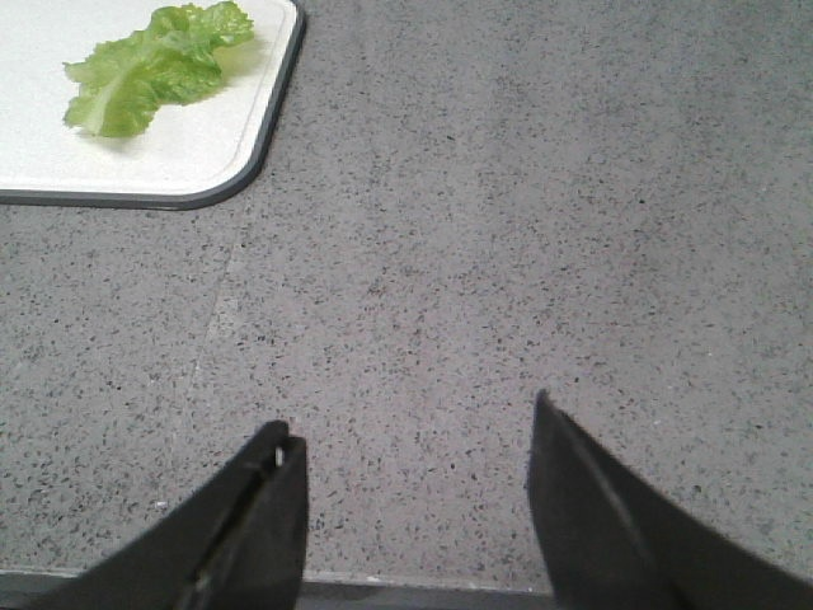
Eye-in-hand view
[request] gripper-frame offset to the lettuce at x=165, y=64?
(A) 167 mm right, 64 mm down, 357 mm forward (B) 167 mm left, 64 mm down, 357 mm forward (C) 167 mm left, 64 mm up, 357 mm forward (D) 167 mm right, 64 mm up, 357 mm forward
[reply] C
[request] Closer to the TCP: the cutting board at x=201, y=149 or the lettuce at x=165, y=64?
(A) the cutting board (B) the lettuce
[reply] A
